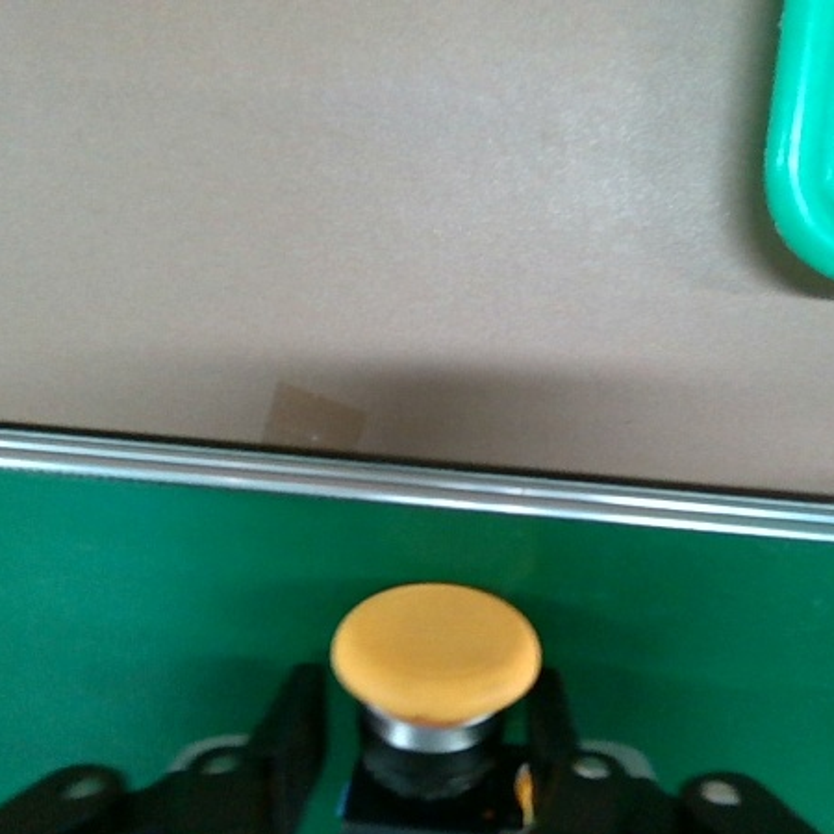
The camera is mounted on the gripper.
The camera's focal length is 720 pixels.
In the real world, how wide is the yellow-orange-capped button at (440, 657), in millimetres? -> about 39 millimetres
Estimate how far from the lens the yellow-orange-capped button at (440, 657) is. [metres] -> about 0.131 metres
